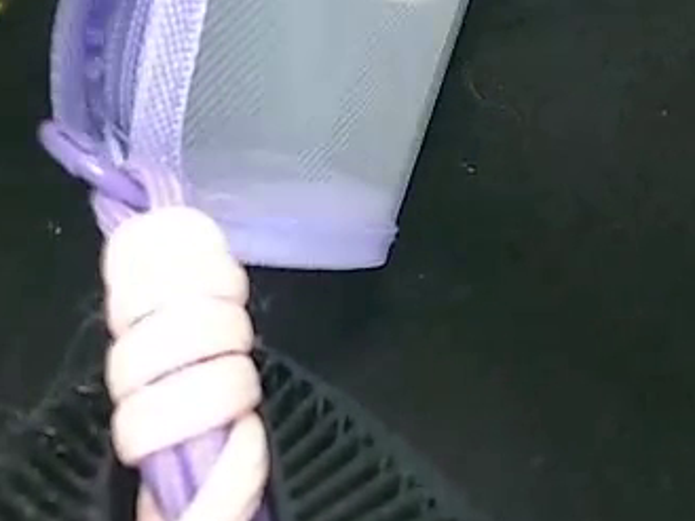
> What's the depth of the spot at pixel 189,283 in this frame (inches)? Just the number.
4.4
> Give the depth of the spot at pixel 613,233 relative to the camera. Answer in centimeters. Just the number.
27.1
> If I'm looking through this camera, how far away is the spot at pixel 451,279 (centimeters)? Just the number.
26.3
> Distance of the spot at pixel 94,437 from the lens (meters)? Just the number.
0.107
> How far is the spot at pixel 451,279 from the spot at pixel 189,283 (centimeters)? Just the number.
15.7
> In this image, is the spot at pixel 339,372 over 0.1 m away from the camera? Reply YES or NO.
YES
